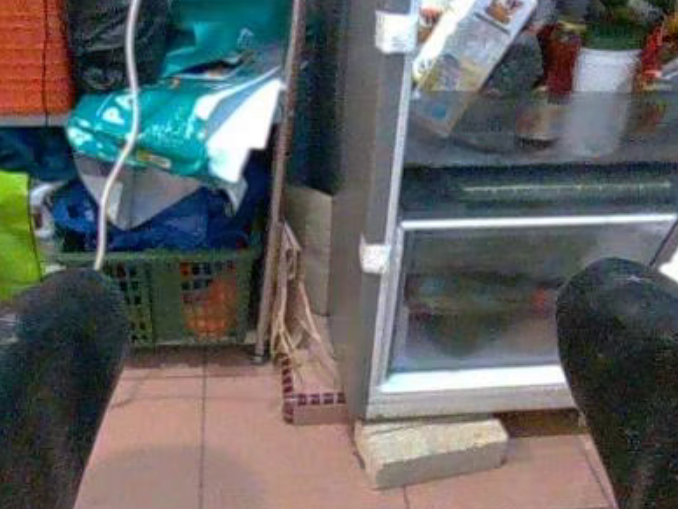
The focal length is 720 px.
> how far away is the spot at pixel (374, 480) from the camera in this shot
I need it in metres. Answer in a sentence.
It's roughly 0.940 metres from the lens.
> Which is at less depth: the spot at pixel (44, 74) or the spot at pixel (366, 450)? Answer in a sentence.
The spot at pixel (44, 74) is closest.
> Say the depth of the spot at pixel (210, 448). I need it in metres. Tell me briefly.
0.978 metres, roughly.
> Compute the depth of the spot at pixel (30, 149) in camera coordinates. I need it in metres. Answer in a sentence.
The camera is 0.891 metres from the spot at pixel (30, 149).
> what depth is the spot at pixel (154, 238) at
I need it in metres. Tell me briefly.
Around 0.965 metres.
> Find the depth of the spot at pixel (357, 306). I need it in metres. Answer in a sentence.
The depth is 0.864 metres.
